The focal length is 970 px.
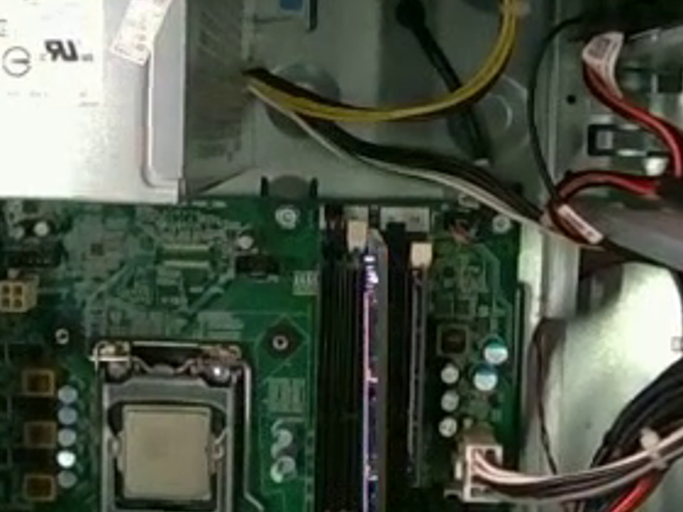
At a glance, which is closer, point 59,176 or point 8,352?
point 59,176

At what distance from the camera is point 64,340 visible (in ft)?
1.089

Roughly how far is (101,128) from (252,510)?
19.1 centimetres

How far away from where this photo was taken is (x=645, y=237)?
0.235 metres

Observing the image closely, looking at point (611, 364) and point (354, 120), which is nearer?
point (354, 120)

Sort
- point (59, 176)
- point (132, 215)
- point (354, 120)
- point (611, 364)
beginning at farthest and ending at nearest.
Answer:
point (611, 364), point (132, 215), point (354, 120), point (59, 176)

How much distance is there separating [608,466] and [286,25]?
0.578 ft

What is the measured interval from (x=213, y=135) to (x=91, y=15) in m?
0.053

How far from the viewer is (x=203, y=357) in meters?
0.330

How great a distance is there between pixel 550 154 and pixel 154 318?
0.147 meters

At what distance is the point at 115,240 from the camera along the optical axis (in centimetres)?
33.0

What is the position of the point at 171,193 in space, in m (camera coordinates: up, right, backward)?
(0.012, -0.033, -0.186)

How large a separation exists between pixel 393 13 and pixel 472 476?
15.6 centimetres

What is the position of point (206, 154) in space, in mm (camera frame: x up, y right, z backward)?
(23, -31, -220)

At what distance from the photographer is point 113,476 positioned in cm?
33.3

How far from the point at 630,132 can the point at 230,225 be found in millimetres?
140

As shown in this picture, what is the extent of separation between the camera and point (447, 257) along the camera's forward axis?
33.1 centimetres

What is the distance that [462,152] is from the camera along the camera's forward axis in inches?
13.19

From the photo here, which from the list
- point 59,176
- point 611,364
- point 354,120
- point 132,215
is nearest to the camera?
point 59,176

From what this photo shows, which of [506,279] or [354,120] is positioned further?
[506,279]

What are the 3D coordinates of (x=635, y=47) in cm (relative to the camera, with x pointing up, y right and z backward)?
(5.7, 8.0, -26.3)

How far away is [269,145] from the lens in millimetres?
336

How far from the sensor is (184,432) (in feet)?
1.087
